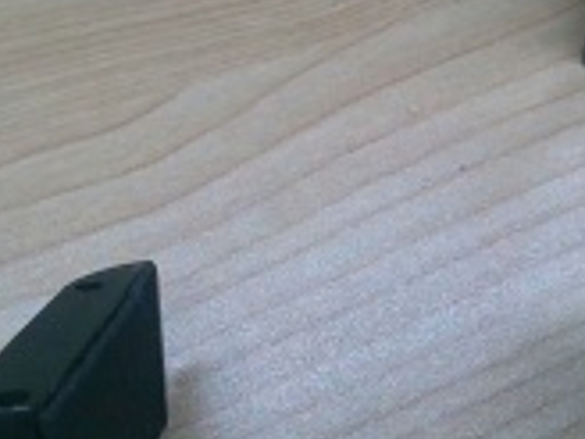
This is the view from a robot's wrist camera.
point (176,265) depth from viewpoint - 12 cm
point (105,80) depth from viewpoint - 14 cm
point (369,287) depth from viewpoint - 12 cm
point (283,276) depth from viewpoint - 12 cm
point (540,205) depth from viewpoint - 13 cm
